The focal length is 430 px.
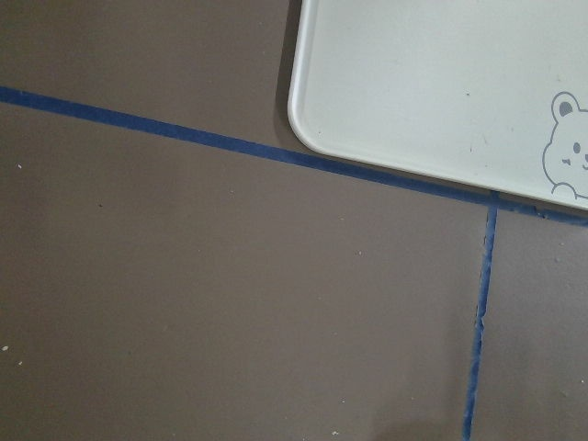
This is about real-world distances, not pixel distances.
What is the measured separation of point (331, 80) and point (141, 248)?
190 mm

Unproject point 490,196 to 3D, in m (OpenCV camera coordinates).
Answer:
(0.173, -0.024, 0.378)

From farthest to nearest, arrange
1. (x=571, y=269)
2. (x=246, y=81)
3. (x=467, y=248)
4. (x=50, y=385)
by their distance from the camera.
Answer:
1. (x=571, y=269)
2. (x=467, y=248)
3. (x=246, y=81)
4. (x=50, y=385)

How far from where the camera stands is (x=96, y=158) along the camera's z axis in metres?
0.28

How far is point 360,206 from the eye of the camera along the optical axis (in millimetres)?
341

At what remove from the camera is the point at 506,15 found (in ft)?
1.27

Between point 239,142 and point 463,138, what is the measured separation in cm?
19.5

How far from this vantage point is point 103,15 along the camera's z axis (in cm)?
28.9

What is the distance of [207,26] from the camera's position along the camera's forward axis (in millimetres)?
309

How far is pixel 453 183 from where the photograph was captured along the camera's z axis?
14.45 inches

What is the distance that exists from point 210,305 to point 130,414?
0.09 m

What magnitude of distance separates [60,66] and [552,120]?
1.354 ft

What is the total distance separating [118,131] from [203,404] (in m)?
0.20

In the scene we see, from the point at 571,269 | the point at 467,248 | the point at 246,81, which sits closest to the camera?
the point at 246,81

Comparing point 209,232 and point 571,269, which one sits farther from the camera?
point 571,269

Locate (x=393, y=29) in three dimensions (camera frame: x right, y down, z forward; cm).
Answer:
(8.2, -15.9, 35.2)

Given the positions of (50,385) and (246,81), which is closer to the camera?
(50,385)

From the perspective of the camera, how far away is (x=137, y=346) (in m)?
0.29

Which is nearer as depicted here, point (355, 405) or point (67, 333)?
point (67, 333)

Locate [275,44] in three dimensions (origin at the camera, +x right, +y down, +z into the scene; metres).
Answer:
(-0.015, -0.135, 0.323)

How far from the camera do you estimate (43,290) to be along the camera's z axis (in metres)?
0.27

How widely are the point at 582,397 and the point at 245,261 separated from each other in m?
0.35

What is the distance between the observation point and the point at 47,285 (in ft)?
0.90
